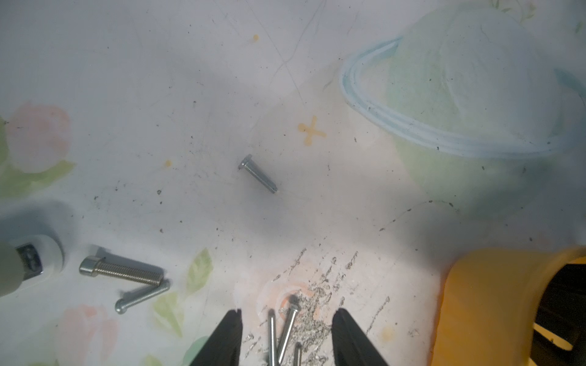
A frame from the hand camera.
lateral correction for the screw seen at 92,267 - Left
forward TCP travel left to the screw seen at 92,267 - 36 mm
